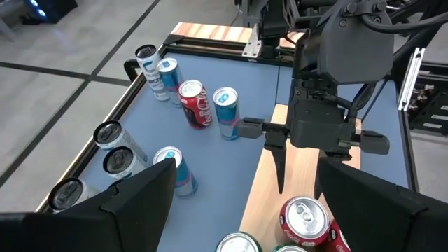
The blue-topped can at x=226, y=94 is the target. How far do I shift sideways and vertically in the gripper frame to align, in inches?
left by 0.4 in, down by 1.8 in
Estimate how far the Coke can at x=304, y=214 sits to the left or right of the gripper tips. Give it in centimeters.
right by 9.1 cm
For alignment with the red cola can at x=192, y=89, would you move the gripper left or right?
left
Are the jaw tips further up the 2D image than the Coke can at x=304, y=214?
yes
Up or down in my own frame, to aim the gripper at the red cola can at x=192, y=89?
down
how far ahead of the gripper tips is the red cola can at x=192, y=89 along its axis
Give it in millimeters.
422 mm
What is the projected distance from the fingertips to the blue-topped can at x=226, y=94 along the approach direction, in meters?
0.381 m
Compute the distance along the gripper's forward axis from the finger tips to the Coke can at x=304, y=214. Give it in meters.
0.139 m
